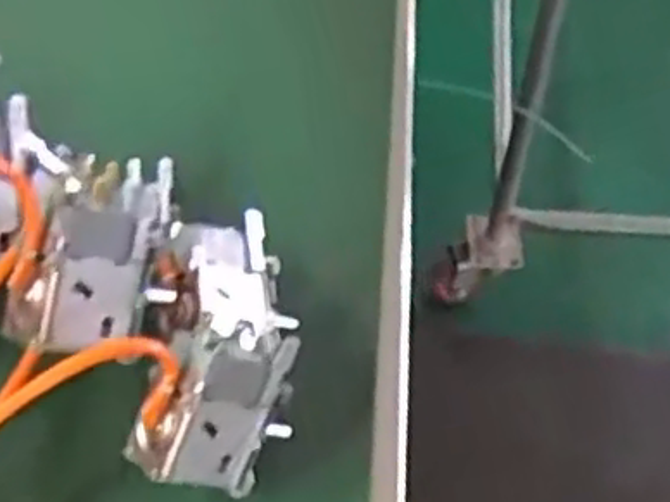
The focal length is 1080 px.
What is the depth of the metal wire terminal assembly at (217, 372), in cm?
36.3
